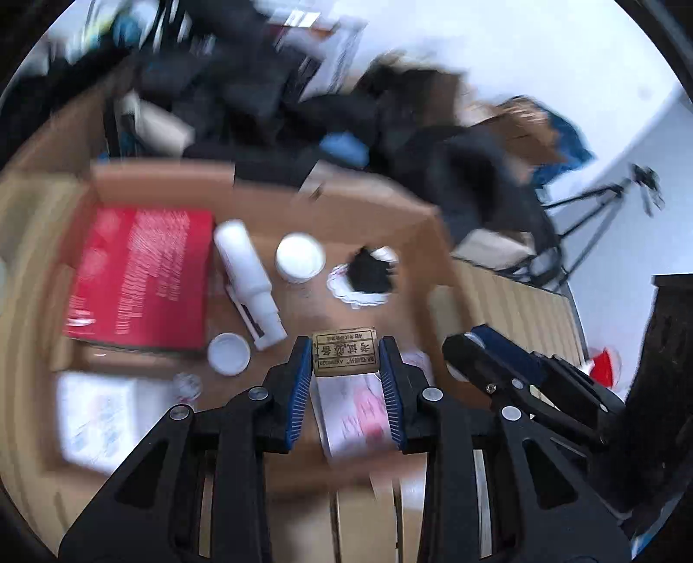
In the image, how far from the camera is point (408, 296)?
269mm

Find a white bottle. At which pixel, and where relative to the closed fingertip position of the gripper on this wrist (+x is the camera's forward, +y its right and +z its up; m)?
(249,282), offset (0.050, -0.067, 0.030)

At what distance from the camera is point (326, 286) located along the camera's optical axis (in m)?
0.235

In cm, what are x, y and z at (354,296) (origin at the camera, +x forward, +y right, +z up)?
(24.0, 0.9, -1.9)

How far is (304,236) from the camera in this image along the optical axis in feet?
0.742

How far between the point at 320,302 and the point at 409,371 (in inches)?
5.53

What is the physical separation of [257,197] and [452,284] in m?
0.179

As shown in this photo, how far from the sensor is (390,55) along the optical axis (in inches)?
16.44

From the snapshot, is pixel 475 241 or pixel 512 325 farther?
pixel 475 241

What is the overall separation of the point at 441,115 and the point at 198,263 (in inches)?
18.97

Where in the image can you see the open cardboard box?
(268, 209)

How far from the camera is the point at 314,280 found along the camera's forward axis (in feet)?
0.763

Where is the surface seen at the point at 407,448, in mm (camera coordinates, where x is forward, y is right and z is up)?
(64, 18, -50)

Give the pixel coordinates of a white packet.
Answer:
[100, 416]

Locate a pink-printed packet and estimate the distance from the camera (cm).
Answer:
(353, 412), 17.2 cm

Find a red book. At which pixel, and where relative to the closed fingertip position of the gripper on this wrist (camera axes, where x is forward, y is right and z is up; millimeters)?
[139, 277], offset (4, -132, 34)

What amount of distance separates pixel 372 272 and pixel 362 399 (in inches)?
4.13

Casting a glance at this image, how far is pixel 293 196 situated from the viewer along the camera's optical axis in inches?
7.92

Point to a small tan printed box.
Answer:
[344,351]

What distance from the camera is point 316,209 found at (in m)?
0.219

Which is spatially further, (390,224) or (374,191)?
(390,224)

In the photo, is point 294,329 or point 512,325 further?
point 512,325

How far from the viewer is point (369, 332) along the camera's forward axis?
0.433ft
